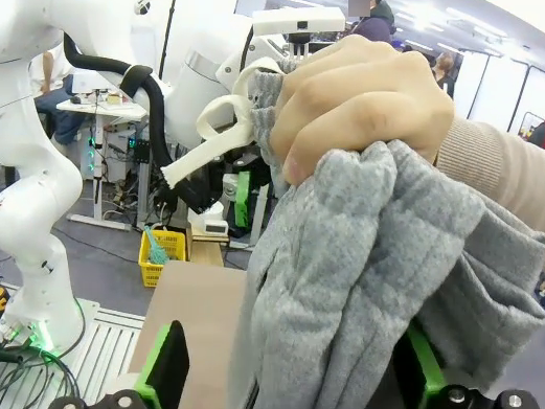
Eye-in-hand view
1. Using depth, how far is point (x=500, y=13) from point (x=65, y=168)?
496.3 cm
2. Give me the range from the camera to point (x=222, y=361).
65.2 cm
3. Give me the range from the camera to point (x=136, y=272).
213.4 cm
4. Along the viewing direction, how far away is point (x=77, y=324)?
76.9 cm
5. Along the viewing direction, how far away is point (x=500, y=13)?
368.0 cm
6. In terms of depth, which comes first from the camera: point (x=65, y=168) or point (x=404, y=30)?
Point (x=65, y=168)
